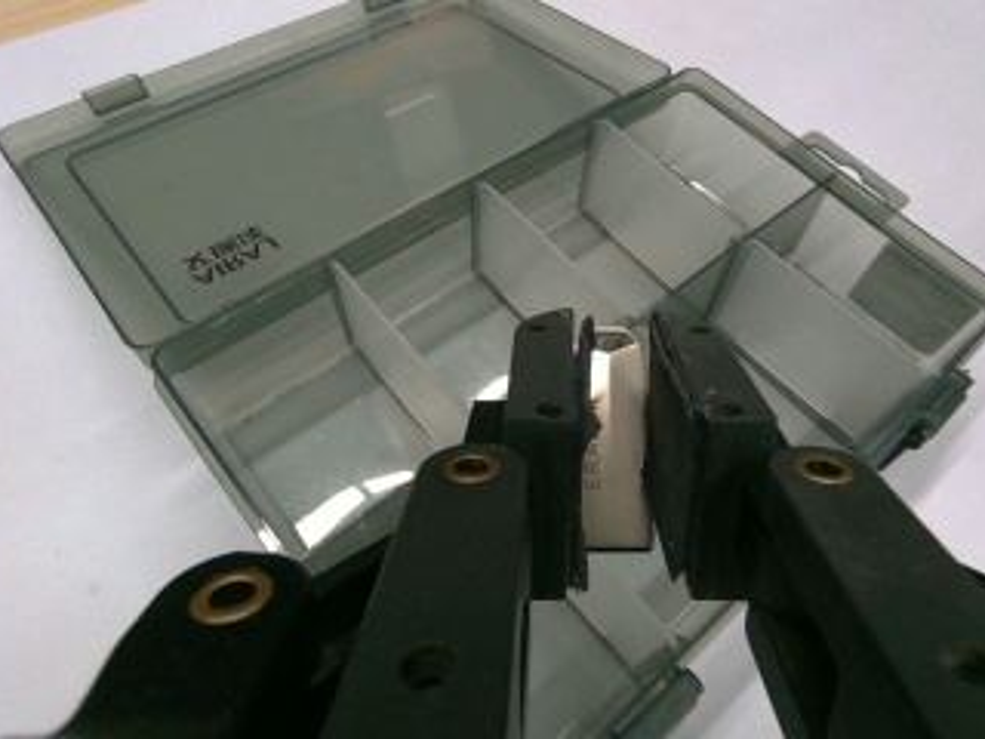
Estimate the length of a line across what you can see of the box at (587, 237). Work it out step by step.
Real size ≈ 24.0 cm
Endpoints: (120, 330), (881, 180)
Size in pixels = √((881 - 120)² + (330 - 180)²) = 776 px
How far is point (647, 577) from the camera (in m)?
0.180
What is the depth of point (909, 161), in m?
0.285
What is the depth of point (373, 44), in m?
0.278
